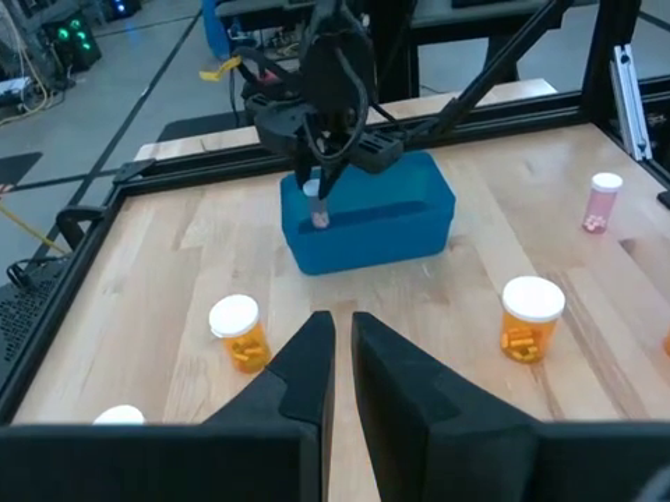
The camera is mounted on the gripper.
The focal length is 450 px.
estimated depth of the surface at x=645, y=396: 14.4 inches
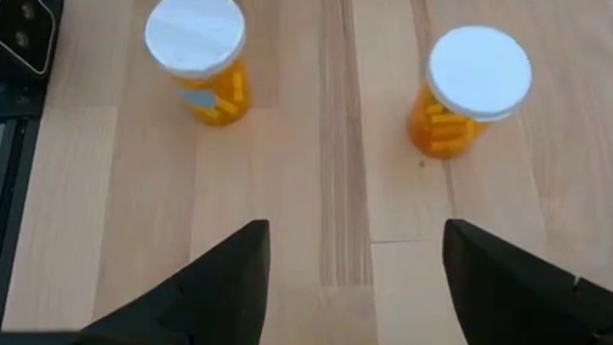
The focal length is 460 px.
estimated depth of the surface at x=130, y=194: 9.9 inches
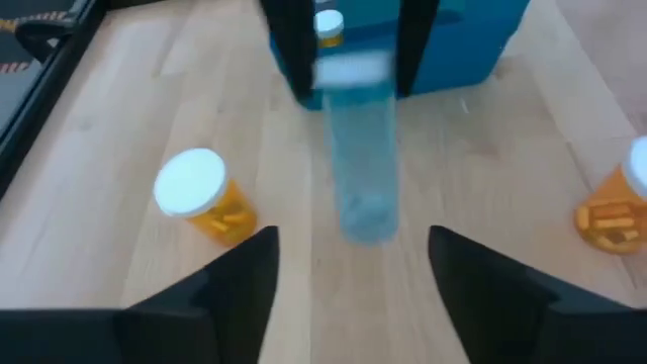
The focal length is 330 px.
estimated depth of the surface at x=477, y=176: 9.2 inches
